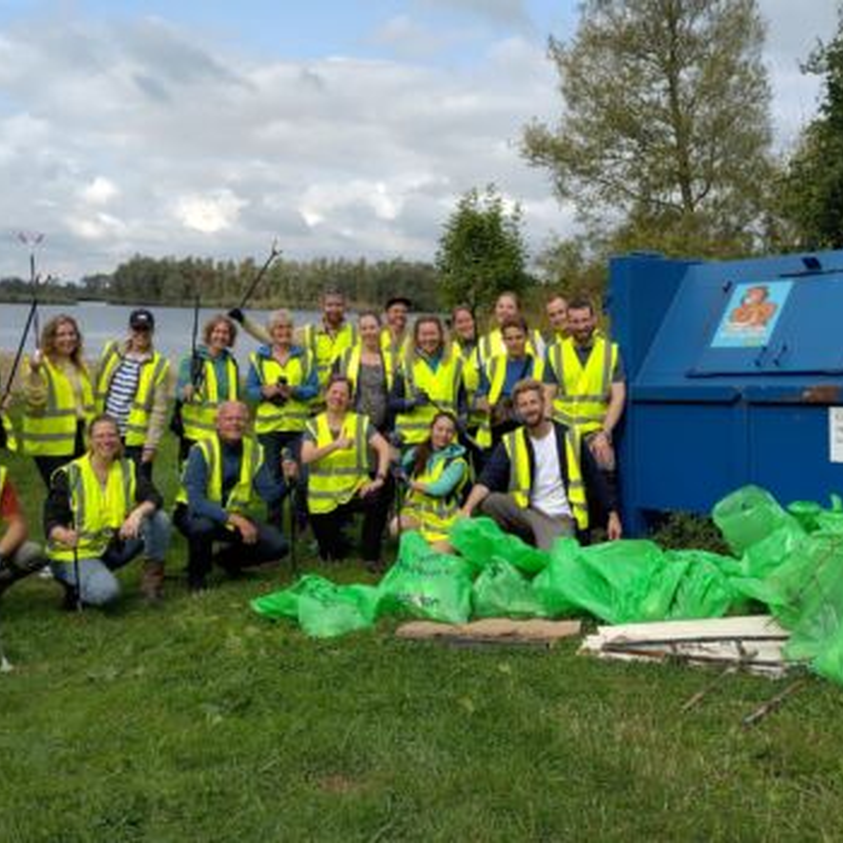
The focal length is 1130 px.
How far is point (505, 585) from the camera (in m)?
5.344
